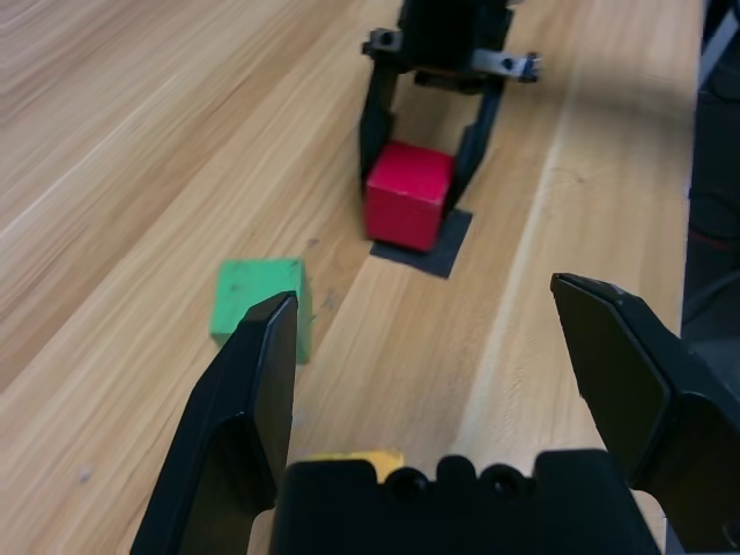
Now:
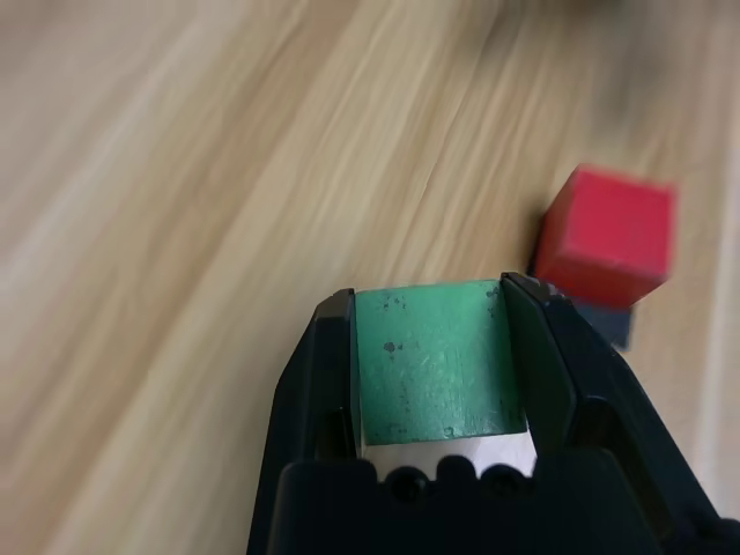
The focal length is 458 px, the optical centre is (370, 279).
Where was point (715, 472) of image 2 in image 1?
[500, 355]
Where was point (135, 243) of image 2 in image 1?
[97, 209]
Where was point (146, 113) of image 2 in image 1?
[121, 129]
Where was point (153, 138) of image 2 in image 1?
[123, 144]
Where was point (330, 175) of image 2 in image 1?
[247, 167]
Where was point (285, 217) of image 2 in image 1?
[209, 193]
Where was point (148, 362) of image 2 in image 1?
[91, 283]
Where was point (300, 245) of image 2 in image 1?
[216, 210]
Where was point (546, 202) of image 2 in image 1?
hidden
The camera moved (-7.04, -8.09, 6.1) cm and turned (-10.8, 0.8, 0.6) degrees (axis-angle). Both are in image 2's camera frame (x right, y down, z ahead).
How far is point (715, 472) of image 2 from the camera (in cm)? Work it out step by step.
Match in image 1: (500, 355)
Lens distortion: small
With the camera's turn undone = (500, 355) rotated by (10.8, -0.8, -0.6) degrees = (492, 267)
Disparity in x = 492 - 715 = -223 px
Pixels from centre = 492 - 370 = 122 px
Depth = (focal length × move right - pixels from centre × move ahead) / disparity = (458 × (-7.04) - 122 × 6.1) / (-223) = (-3224.32 - 744.2) / (-223) = -3968.52 / (-223) = 17.8 cm
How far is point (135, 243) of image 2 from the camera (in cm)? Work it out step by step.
Match in image 1: (97, 209)
Lens distortion: small
With the camera's turn undone = (97, 209) rotated by (10.8, -0.8, -0.6) degrees = (74, 119)
Disparity in y = 119 - 243 = -124 px
Pixels from centre = 119 - 279 = -160 px
Depth = (focal length × move down - pixels from centre × move ahead) / disparity = (458 × (-8.09) - (-160) × 6.1) / (-124) = (-3705.22 - (-976)) / (-124) = -2729.22 / (-124) = 22.0 cm
